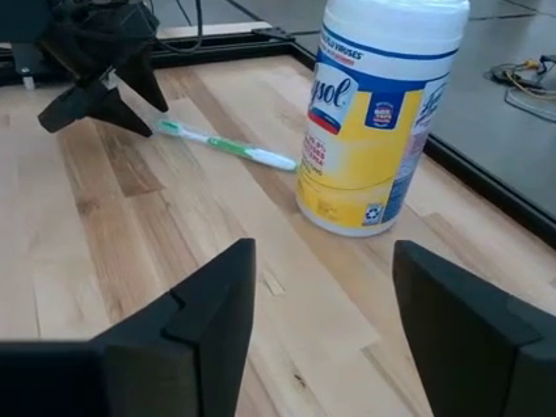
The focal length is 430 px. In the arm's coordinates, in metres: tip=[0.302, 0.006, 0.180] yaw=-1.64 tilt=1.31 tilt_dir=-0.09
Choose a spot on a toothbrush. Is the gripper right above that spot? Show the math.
Toothbrush: pixel (169, 127)
Spot straight below the gripper: below the picture
Gap right in the picture ≈ -0.134 m
Gap up in the picture ≈ 0.373 m
Picture right, in the arm's axes = (cos(yaw), sin(yaw)) = (cos(-1.64), sin(-1.64)) = (-0.069, -0.998)
Picture up, in the arm's axes = (-sin(yaw), cos(yaw)) = (0.998, -0.069)
Move = gap right × picture right + gap up × picture up = -0.134 × (-0.069, -0.998) + 0.373 × (0.998, -0.069) = (0.381, 0.108) m
Target = tip + move = (0.302, 0.006) + (0.381, 0.108) = (0.683, 0.114) m
Length of the move = √(0.381² + 0.108²) = 0.396 m
Lined up (within 0.02 m)? 0.396 ≥ 0.02, so no
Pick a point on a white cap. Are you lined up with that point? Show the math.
White cap: pixel (396, 12)
Spot straight below the gripper: below the picture
Gap right in the picture ≈ 0.063 m
Gap up in the picture ≈ 0.220 m
Picture right, in the arm's axes = (cos(yaw), sin(yaw)) = (cos(-1.64), sin(-1.64)) = (-0.069, -0.998)
Picture up, in the arm's axes = (-sin(yaw), cos(yaw)) = (0.998, -0.069)
Move = gap right × picture right + gap up × picture up = 0.063 × (-0.069, -0.998) + 0.220 × (0.998, -0.069) = (0.215, -0.078) m
Target = tip + move = (0.302, 0.006) + (0.215, -0.078) = (0.517, -0.072) m
Length of the move = √(0.215² + (-0.078)²) = 0.229 m
Lined up (within 0.02 m)? 0.229 ≥ 0.02, so no
